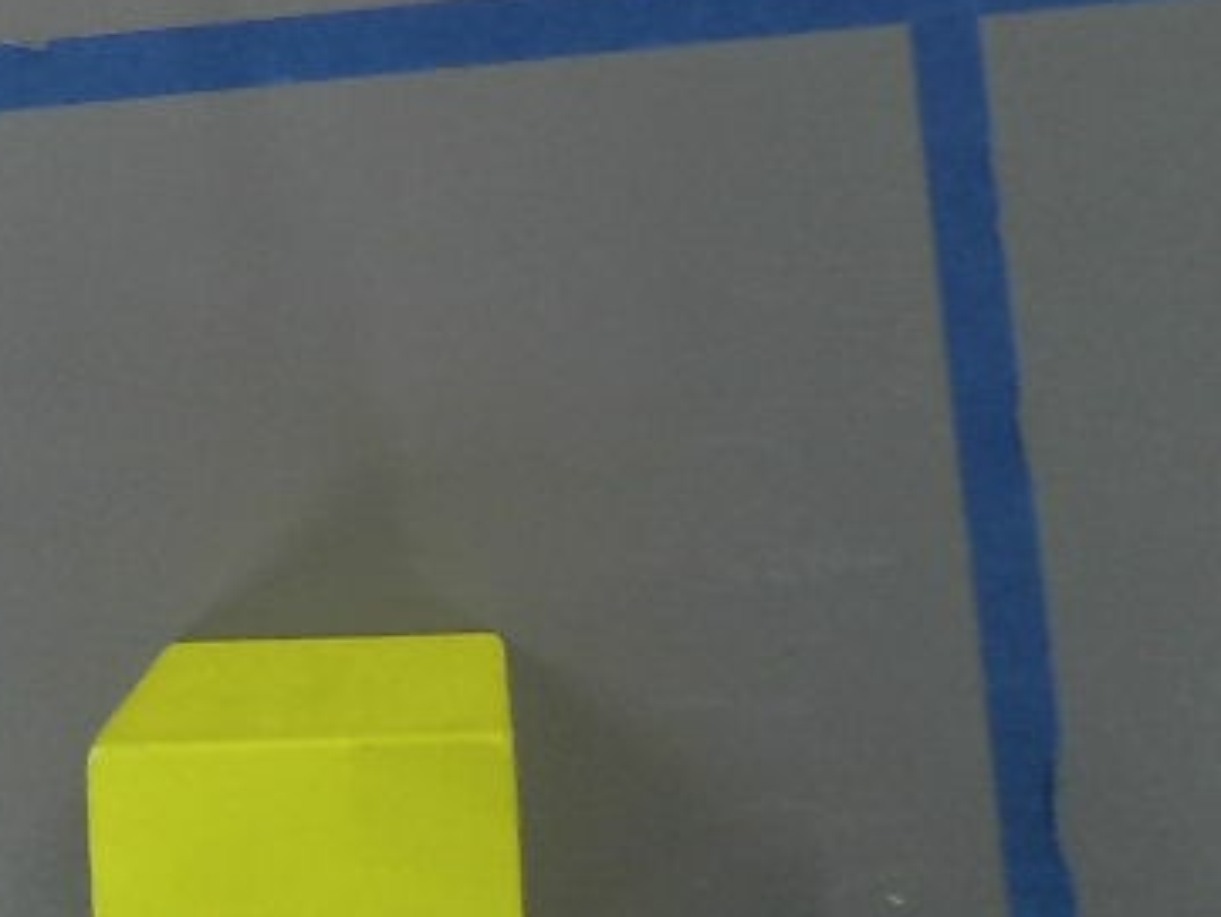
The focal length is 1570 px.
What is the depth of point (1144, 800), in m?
0.223
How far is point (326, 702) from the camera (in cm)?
19.6
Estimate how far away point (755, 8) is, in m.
0.228
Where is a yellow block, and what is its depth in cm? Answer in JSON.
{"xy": [302, 800], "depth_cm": 17.8}
